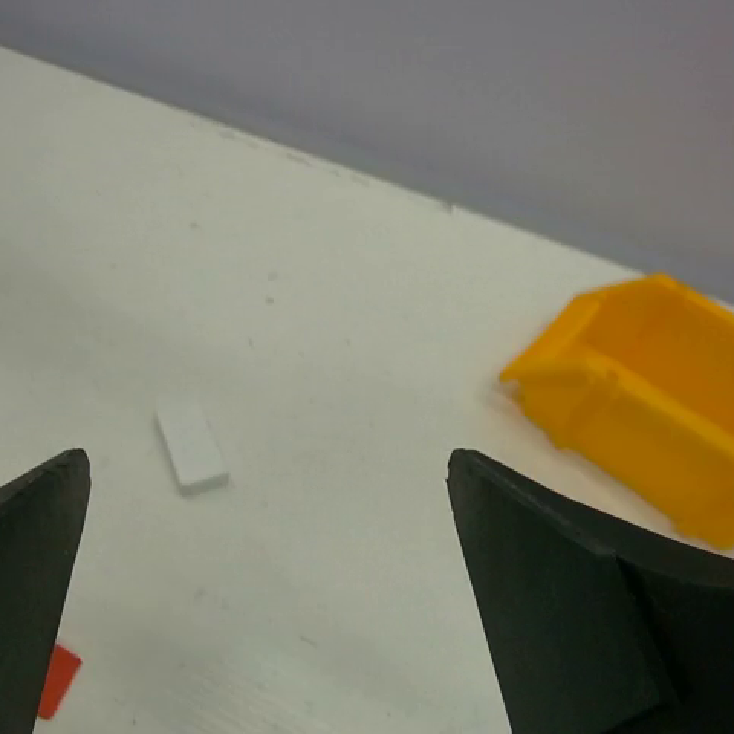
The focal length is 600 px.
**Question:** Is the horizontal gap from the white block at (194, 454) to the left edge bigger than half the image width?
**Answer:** No.

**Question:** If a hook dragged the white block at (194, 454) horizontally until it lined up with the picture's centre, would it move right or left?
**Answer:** Right.

